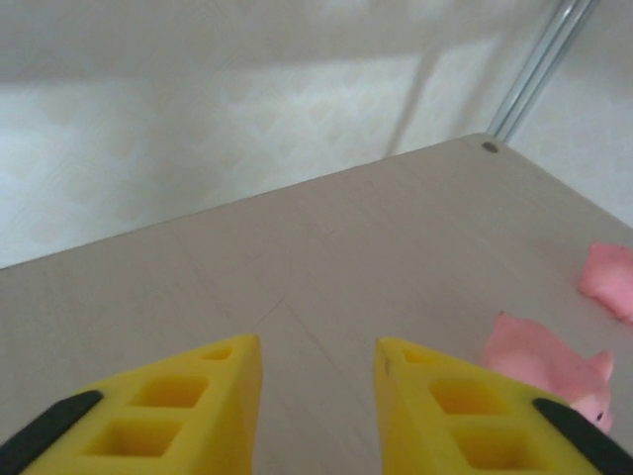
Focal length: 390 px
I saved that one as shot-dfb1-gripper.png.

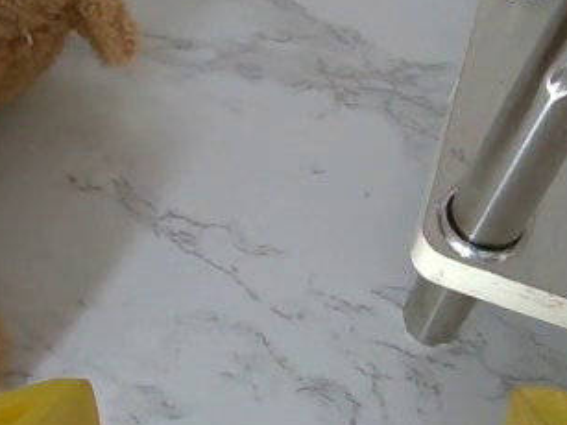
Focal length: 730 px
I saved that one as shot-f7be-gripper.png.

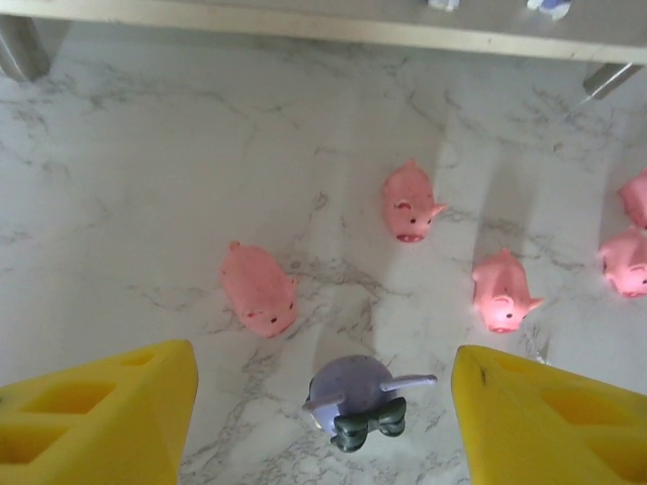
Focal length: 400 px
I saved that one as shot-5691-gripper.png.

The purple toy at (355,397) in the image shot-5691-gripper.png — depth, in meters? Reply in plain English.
0.155 meters or so.

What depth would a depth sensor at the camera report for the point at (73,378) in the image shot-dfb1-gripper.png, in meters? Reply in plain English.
About 0.121 meters.

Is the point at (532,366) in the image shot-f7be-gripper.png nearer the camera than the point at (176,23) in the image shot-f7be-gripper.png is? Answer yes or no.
yes

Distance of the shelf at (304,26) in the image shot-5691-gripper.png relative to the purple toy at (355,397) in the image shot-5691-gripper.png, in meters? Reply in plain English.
0.188 meters

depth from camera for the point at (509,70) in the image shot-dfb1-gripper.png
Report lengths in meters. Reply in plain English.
It's 0.572 meters away.

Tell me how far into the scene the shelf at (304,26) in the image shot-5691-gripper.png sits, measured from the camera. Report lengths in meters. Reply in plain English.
0.213 meters, roughly.

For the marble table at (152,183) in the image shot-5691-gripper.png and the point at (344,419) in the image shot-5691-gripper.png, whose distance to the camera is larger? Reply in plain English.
The marble table at (152,183) in the image shot-5691-gripper.png lies farther out.

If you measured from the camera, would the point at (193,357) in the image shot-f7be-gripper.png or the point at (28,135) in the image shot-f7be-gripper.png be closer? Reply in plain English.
The point at (193,357) in the image shot-f7be-gripper.png, by the look of it.

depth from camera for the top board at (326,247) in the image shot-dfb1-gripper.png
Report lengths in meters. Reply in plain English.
0.184 meters or so.

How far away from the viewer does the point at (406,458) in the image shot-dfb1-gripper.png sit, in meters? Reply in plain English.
Estimated at 0.064 meters.

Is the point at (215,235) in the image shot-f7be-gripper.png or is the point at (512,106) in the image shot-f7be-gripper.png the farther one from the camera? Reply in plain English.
The point at (215,235) in the image shot-f7be-gripper.png is deeper.

